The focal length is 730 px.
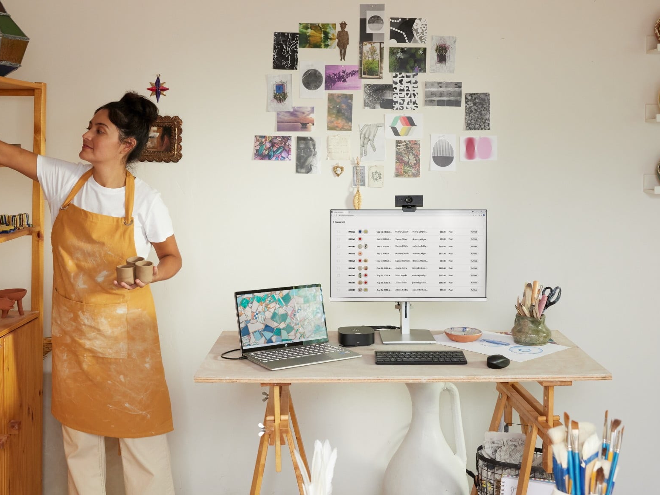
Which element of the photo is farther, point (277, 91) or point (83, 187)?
point (277, 91)

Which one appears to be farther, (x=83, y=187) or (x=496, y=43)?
(x=496, y=43)

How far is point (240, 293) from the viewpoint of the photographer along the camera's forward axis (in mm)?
2479

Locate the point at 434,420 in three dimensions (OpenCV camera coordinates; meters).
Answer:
(0.38, 0.64, 2.69)

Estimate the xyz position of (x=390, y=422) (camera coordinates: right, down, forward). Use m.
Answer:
(0.25, 0.73, 3.05)

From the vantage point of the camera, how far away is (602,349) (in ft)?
9.94

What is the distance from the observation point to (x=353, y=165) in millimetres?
2947

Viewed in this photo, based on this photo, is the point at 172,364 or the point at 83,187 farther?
the point at 172,364

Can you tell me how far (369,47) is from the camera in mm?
2910

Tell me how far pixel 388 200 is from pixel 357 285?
44cm

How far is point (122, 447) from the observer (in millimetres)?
2540

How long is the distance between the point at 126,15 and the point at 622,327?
2.38 m

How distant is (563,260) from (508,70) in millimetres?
801

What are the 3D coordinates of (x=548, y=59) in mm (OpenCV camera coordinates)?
(874, -750, 2920)

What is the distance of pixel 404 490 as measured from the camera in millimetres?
2652

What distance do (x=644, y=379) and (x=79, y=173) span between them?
2361 millimetres

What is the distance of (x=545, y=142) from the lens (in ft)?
9.69

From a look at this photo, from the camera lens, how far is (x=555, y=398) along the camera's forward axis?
3116 mm

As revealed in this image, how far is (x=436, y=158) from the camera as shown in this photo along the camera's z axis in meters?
2.95

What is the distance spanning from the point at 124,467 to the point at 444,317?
1.37 metres

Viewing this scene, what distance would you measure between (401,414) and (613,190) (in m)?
1.26
